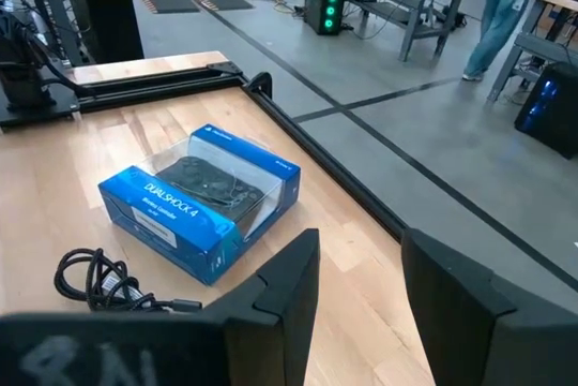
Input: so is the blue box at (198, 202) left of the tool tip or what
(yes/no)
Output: Yes.
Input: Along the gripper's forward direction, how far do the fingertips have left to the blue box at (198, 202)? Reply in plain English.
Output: Along the tool axis, the blue box at (198, 202) sits beyond the tool tip by 288 millimeters.
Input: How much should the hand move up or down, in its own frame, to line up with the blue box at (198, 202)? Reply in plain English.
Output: In the gripper frame, the vertical correction needed to align with the blue box at (198, 202) is 103 millimeters down.
